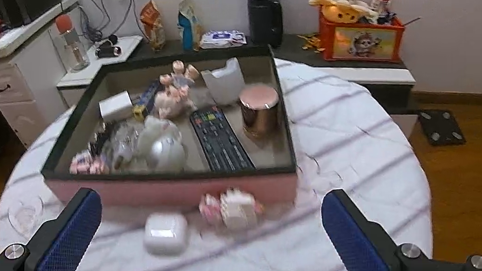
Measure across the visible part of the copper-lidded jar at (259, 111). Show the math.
Actual size ≈ 6.4 cm
Opposite edges: (259, 83), (259, 137)
Size in pixels = 137 − 83 = 54 px
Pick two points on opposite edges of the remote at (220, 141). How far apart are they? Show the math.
Actual size ≈ 4.2 cm
Opposite edges: (203, 151), (234, 134)
Size in pixels = √((234 − 203)² + (151 − 134)²) = 35 px
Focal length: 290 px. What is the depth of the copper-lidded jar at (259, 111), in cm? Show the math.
Depth = focal length × actual size / size in pixels = 290 × 6.4 / 54 = 34.4 cm
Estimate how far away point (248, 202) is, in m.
0.24
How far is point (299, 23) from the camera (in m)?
1.17
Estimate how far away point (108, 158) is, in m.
0.34
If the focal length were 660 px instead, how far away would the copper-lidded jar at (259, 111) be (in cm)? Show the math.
Depth = focal length × actual size / size in pixels = 660 × 6.4 / 54 = 78.2 cm
